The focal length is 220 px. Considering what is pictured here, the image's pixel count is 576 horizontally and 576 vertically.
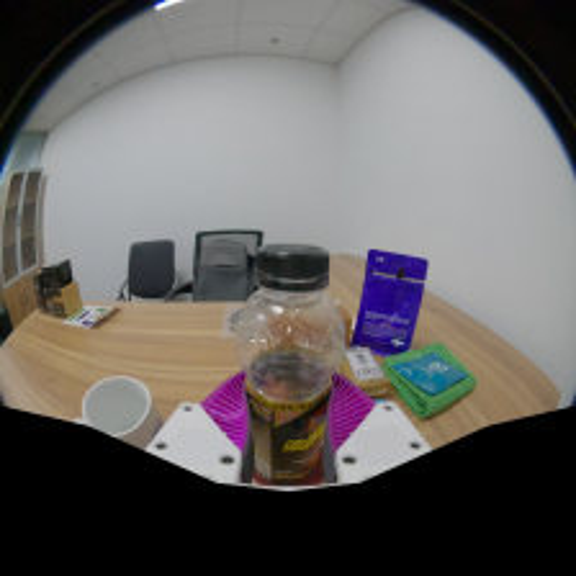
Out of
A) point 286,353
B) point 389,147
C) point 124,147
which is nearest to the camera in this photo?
point 286,353

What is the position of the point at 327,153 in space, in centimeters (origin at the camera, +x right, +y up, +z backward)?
(30.7, 107.0, -155.1)

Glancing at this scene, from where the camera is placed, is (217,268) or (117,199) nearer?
(217,268)

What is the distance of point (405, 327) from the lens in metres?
0.383

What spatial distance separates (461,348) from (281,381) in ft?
1.695

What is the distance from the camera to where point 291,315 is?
0.347ft

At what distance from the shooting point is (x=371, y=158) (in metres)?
1.159

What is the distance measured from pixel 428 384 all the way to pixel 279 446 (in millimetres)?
255

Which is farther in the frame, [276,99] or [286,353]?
[276,99]

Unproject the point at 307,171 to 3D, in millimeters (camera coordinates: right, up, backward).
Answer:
(138, 895, -1573)

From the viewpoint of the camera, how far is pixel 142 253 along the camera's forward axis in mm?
1302

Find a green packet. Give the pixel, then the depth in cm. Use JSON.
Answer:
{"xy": [430, 381], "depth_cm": 26.9}

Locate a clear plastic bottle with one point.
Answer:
(289,348)

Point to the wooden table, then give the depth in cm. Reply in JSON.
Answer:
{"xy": [155, 348], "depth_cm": 38.2}

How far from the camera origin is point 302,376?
0.108 meters

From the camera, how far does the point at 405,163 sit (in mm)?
873

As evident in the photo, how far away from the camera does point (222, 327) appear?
0.492 metres

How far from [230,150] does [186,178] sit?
0.390m

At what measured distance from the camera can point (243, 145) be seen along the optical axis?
1.423m

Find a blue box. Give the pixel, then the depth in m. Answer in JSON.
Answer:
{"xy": [392, 297], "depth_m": 0.389}

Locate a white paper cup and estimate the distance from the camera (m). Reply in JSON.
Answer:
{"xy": [119, 407], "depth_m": 0.172}

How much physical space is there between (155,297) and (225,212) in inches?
31.11
